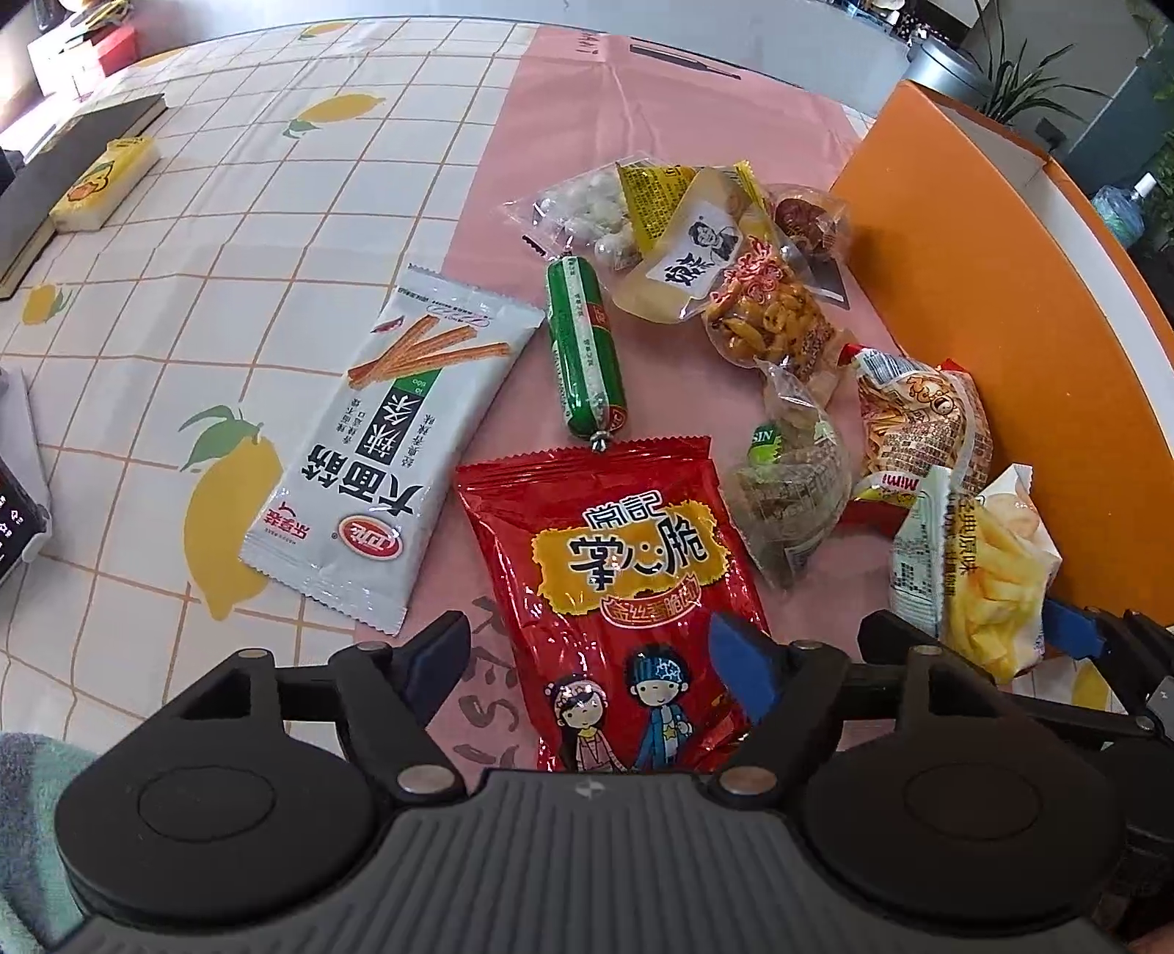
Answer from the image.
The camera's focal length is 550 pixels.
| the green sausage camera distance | 7.7 inches |
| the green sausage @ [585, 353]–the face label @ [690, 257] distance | 3.0 inches |
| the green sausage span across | 0.9 inches |
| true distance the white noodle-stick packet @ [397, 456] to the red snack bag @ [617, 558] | 3.2 inches |
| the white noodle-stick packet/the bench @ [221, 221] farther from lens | the bench |
